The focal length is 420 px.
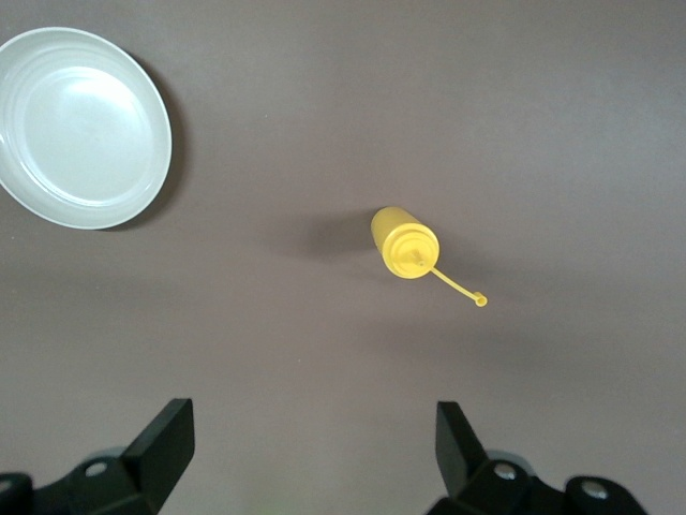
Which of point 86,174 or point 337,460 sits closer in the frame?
point 86,174

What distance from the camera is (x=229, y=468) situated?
1.838 ft

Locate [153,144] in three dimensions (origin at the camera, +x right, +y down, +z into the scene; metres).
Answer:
(-0.207, -0.124, 0.443)

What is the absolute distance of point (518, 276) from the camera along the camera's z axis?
0.498 m

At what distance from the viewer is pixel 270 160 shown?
0.459m

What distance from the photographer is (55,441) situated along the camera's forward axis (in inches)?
21.39

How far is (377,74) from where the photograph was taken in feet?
1.441

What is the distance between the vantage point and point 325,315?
1.661 feet

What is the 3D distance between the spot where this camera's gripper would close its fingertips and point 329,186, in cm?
33.5

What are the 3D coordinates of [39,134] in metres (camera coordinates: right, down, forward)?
(-0.329, -0.134, 0.440)

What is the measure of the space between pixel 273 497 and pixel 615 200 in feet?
1.915

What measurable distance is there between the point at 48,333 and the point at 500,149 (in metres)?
0.580

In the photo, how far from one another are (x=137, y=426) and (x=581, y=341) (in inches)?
23.01

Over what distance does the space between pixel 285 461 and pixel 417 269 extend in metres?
0.372

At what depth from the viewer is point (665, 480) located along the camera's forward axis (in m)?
0.579

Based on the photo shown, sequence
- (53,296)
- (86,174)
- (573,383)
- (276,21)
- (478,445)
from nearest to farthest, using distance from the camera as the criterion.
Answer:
1. (478,445)
2. (276,21)
3. (86,174)
4. (53,296)
5. (573,383)

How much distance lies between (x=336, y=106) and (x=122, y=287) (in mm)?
327

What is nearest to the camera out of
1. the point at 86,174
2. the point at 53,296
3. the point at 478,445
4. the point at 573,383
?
the point at 478,445

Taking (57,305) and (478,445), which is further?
(57,305)

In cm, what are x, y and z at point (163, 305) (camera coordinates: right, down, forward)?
(-22.1, 5.6, 50.0)

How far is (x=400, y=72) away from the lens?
0.439 metres

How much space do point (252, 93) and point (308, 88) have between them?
0.197 ft

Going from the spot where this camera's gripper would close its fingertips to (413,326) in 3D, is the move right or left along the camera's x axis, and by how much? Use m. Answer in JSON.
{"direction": "right", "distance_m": 0.094}

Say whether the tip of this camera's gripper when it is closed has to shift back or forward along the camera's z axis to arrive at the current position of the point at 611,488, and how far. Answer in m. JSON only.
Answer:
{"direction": "back", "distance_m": 0.069}

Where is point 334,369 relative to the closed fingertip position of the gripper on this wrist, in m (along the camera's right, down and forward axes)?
(-0.003, 0.080, 0.361)

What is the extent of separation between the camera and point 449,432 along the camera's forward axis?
0.128 meters
